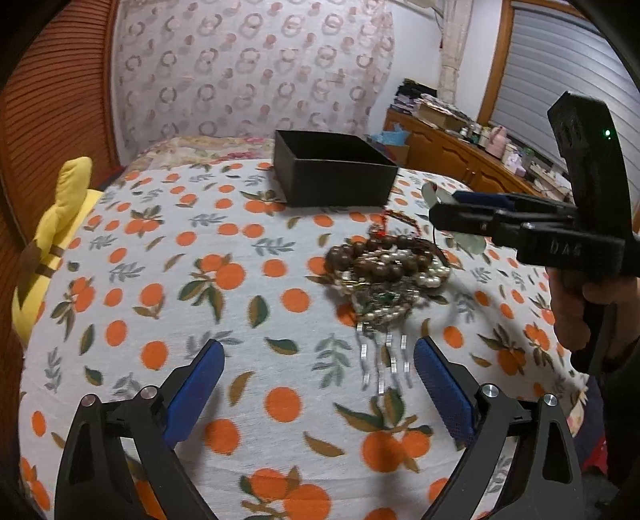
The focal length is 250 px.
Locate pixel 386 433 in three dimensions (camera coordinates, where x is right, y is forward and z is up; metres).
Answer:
(0.039, 0.118, -0.094)

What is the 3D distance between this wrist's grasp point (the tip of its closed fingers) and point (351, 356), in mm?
36

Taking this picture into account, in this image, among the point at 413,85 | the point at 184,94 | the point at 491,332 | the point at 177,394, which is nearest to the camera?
the point at 177,394

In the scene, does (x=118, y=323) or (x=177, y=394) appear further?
(x=118, y=323)

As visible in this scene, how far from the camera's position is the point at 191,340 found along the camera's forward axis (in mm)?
140

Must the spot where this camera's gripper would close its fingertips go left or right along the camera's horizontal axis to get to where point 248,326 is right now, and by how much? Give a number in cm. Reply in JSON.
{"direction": "left", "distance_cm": 4.7}

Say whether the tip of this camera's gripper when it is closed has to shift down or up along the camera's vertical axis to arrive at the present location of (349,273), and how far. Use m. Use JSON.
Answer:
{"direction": "up", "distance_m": 0.034}

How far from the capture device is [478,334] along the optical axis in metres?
0.179

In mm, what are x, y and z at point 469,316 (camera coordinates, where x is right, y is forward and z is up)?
(136, 193, -40)

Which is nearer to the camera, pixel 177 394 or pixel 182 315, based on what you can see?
pixel 177 394

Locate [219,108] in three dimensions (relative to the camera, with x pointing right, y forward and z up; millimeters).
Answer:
(-799, 1529, 1314)

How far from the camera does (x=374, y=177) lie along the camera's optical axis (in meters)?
0.260

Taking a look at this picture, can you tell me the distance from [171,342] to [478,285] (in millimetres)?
284

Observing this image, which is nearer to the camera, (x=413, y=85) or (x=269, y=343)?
(x=269, y=343)

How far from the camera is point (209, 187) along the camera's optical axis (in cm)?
27.2

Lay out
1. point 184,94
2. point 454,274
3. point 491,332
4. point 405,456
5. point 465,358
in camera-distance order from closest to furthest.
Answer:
point 405,456, point 465,358, point 491,332, point 454,274, point 184,94

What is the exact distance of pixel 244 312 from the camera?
0.163 m

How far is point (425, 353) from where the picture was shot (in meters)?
0.097

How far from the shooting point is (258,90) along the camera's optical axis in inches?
59.89

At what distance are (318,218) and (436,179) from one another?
0.327 metres

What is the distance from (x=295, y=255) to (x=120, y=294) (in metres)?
0.155

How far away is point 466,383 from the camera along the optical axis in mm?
71

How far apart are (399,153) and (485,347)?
76.46 inches

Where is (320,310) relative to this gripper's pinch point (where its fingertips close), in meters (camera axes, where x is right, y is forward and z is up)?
(0.001, 0.044, 0.007)

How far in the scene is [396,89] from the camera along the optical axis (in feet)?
5.756

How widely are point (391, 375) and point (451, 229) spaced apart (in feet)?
0.334

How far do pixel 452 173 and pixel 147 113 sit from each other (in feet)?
7.790
